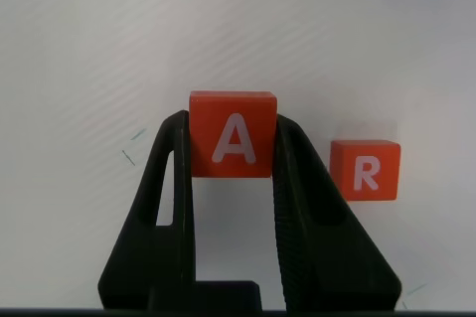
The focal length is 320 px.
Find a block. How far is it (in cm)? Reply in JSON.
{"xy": [232, 116], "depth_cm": 11.1}
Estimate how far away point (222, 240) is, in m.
0.179
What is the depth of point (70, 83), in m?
0.164
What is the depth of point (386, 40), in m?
0.163
